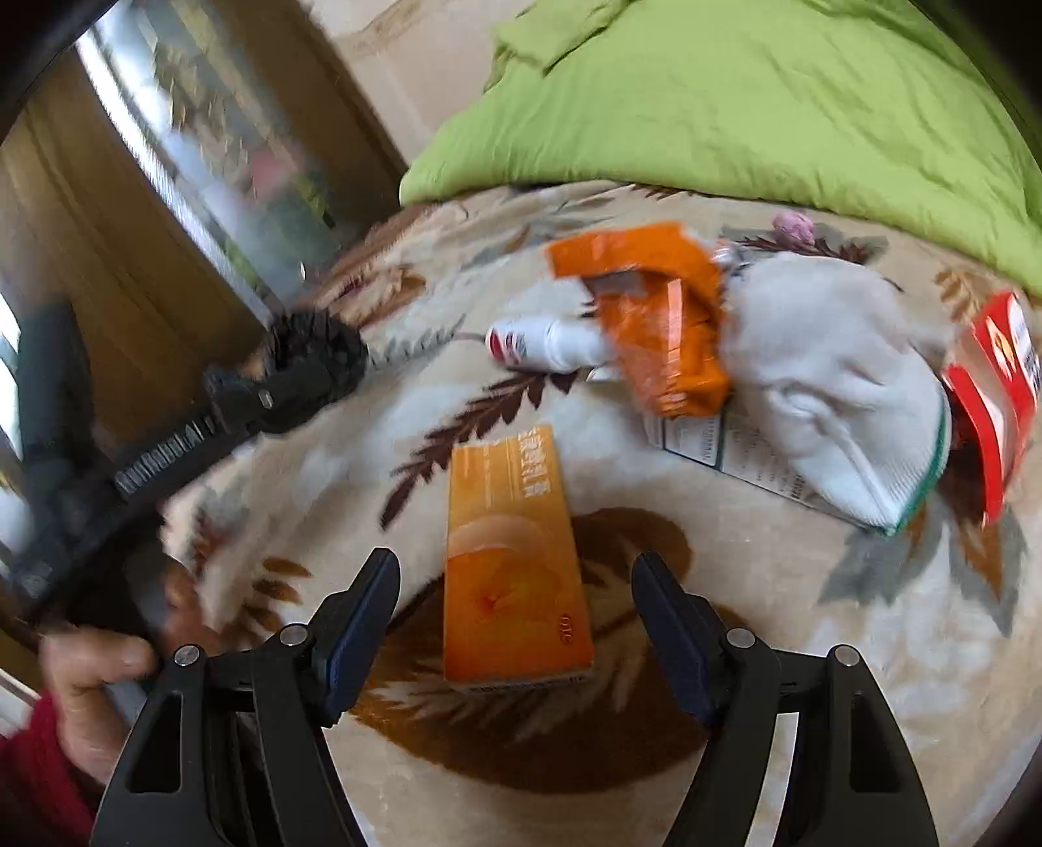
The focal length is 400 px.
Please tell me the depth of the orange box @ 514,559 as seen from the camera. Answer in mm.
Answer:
Approx. 136 mm.
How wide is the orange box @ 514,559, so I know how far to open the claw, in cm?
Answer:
Approx. 4.7 cm.
